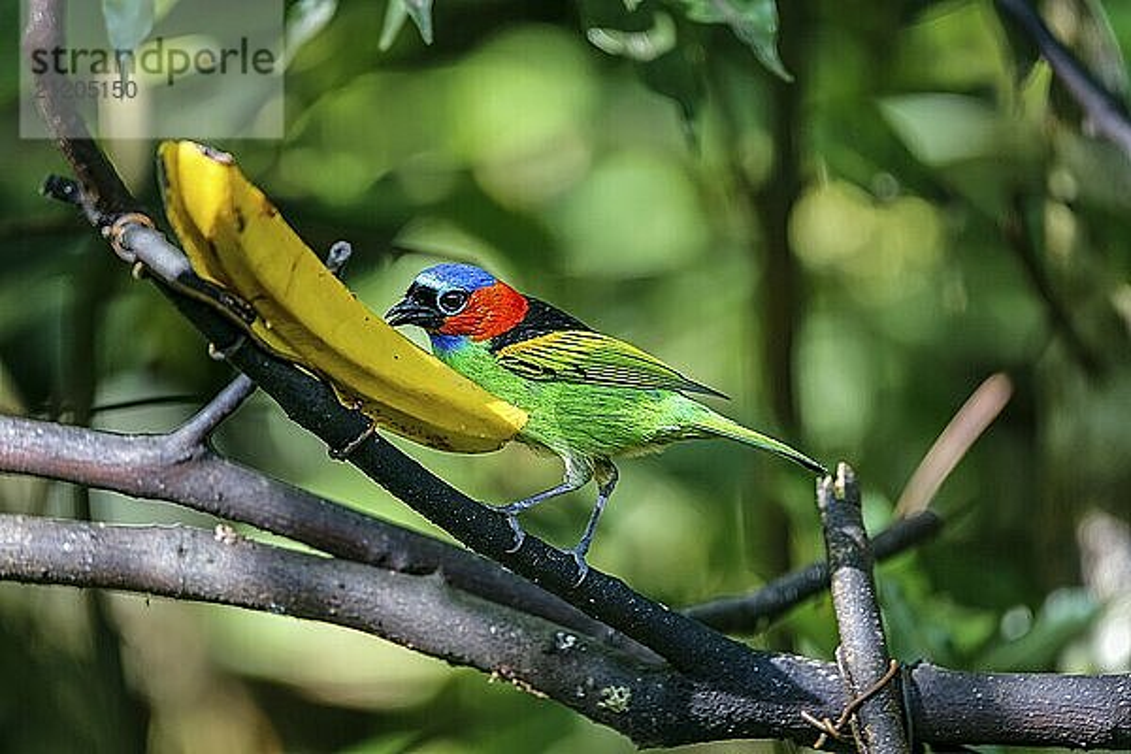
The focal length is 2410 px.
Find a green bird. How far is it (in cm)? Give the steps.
Pixel: (566, 385)
Opposite edges: (408, 291), (826, 472)
Size in pixels = sqrt((826 - 408)**2 + (472 - 291)**2) = 456 px
True size ~ 13.4 cm
Depth = focal length * true size / size in pixels = 2410 * 13.4 / 456 = 70.8 cm
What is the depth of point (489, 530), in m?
0.677
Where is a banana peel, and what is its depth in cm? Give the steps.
Pixel: (321, 311)
Opposite edges: (159, 164), (487, 451)
Size in pixels = sqrt((487 - 159)**2 + (451 - 164)**2) = 436 px
True size ~ 10.8 cm
Depth = focal length * true size / size in pixels = 2410 * 10.8 / 436 = 59.7 cm
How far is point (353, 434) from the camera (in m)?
0.629
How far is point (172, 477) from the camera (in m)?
0.789
